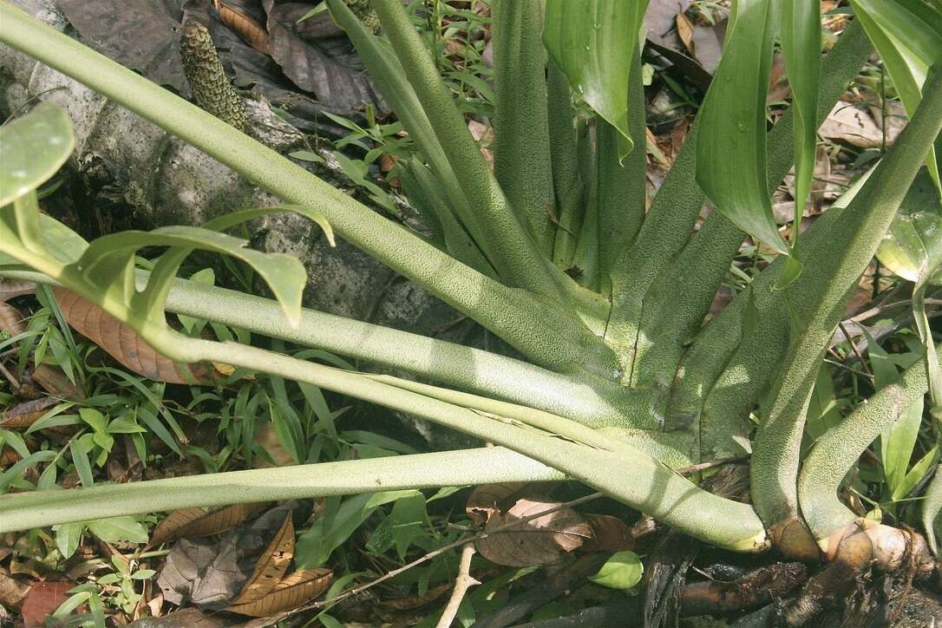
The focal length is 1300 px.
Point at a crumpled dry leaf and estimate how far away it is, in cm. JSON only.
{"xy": [124, 343], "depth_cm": 79.6}
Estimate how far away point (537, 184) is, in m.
0.745
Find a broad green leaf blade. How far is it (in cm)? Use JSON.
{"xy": [620, 571], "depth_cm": 68.1}
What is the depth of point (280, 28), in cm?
103.9
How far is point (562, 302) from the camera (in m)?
0.724
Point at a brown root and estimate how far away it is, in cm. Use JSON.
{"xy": [742, 591], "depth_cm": 67.0}
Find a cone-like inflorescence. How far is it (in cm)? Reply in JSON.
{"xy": [209, 76], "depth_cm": 84.5}
